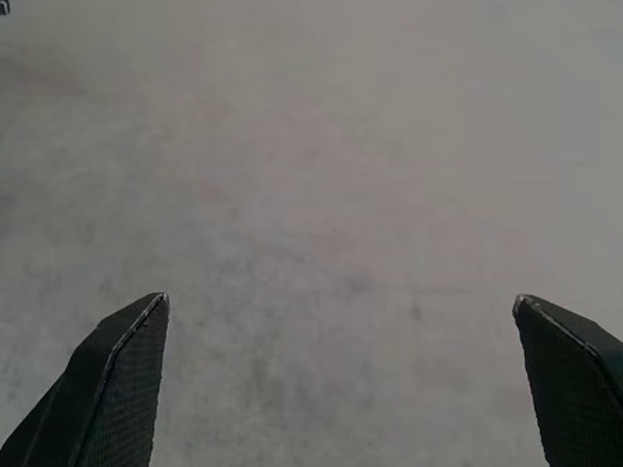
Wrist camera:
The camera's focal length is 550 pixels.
> how far is it the point at (x=579, y=457) to the point at (x=379, y=190)
Measure in centimetres. No need to be exact. Format: JSON
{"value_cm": 16}
> What is the distance between the camera and the point at (x=440, y=300)? Measure in centimetres. No need to be exact. Format: JSON
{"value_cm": 20}
> How far from the camera would you say the point at (x=579, y=457) is? Measure in centimetres. No need to be exact. Format: JSON
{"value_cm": 8}
> What distance separates the point at (x=144, y=133) from the camera? Measure in centimetres. No need to be exact. Format: JSON
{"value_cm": 24}
